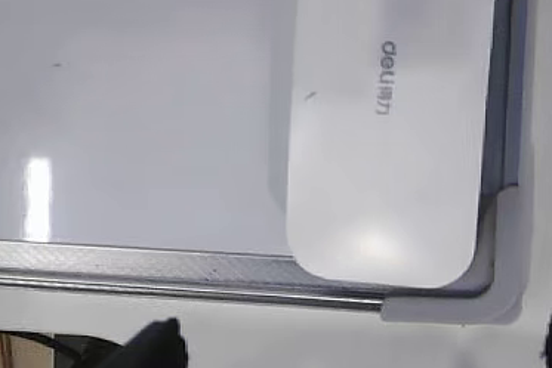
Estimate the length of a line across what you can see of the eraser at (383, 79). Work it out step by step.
Physical size ≈ 6.0 cm
Edge pixels: (293, 73), (488, 88)
Size in pixels = √((488 − 293)² + (88 − 73)²) = 196 px
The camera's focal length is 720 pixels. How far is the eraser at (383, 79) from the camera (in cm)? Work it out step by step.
Depth = focal length × physical size / size in pixels = 720 × 6.0 / 196 = 22.0 cm
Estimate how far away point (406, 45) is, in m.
0.220
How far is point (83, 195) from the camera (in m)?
0.276
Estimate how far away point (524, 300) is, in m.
0.261
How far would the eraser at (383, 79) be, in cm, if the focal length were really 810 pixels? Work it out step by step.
Depth = focal length × physical size / size in pixels = 810 × 6.0 / 196 = 24.8 cm
